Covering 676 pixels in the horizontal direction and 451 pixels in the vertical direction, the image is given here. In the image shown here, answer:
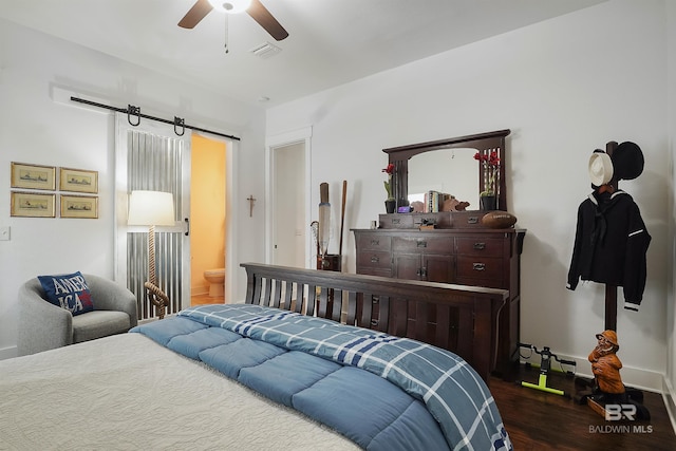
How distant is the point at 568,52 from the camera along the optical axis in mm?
2816

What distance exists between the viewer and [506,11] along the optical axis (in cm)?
278

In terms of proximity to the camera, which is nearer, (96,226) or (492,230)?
(492,230)

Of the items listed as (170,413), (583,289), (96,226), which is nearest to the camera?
(170,413)

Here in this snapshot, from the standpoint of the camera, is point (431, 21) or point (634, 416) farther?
point (431, 21)

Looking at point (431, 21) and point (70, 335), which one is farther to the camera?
point (431, 21)

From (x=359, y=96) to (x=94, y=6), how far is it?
264 centimetres

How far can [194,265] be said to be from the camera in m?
5.66

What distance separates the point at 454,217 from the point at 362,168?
135 centimetres

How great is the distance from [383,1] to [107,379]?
297 centimetres

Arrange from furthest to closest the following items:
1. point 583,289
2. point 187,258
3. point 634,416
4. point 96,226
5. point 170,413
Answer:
point 187,258
point 96,226
point 583,289
point 634,416
point 170,413

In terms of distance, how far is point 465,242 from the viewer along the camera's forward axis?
112 inches

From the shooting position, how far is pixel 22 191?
2955 mm

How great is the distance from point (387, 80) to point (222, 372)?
3.58 meters

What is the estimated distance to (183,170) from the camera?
410 cm

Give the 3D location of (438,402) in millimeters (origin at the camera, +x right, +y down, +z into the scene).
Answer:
(315, 554, 1055)

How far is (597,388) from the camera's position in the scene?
7.45 feet

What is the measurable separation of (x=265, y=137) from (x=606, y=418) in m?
4.81

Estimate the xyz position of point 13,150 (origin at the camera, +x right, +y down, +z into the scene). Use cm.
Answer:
(-280, -65, 292)

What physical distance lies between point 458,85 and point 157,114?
331 centimetres

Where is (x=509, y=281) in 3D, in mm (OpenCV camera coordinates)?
(1353, 441, 2664)

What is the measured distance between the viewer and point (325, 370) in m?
1.21

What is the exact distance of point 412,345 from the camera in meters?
1.37
